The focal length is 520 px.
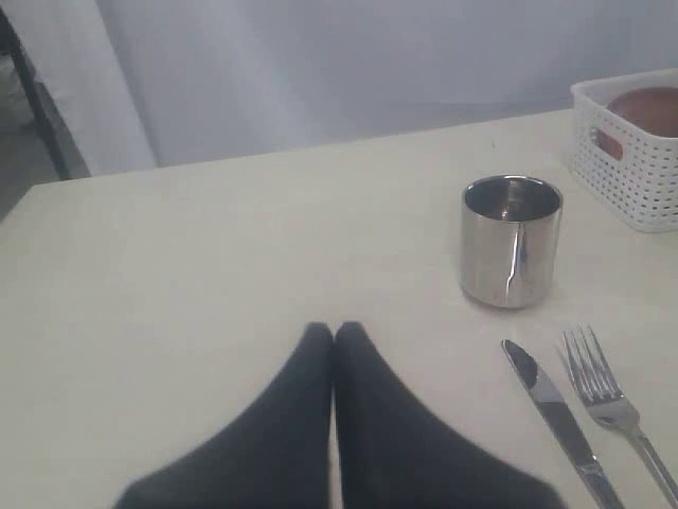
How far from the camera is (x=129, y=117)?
0.80 m

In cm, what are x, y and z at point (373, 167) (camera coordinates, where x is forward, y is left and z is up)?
(60.0, -4.3, 7.4)

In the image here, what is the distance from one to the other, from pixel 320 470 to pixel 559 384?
0.29m

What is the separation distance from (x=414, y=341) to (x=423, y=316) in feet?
0.09

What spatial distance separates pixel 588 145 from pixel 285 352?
0.33 meters

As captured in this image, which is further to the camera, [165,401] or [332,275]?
[332,275]

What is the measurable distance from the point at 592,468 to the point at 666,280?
0.605ft

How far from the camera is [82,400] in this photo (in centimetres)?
34.5

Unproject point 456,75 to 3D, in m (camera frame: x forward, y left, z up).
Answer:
(0.950, -0.217, 0.282)

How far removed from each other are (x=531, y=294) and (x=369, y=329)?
115mm

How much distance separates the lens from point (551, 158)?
1.879 feet

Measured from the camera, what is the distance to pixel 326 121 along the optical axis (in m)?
0.94

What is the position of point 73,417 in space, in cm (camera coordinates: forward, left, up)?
(33.3, 16.6, -11.7)

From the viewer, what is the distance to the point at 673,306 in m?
0.36

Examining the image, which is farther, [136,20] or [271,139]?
[271,139]

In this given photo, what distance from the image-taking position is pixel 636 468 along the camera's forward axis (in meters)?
0.27

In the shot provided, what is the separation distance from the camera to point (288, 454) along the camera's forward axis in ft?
0.21

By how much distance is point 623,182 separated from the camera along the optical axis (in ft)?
1.45

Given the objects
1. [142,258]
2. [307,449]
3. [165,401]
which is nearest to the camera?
[307,449]

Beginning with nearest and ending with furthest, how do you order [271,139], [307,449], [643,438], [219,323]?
[307,449]
[643,438]
[219,323]
[271,139]

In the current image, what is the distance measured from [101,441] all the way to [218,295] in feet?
0.46

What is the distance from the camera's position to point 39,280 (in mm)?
468
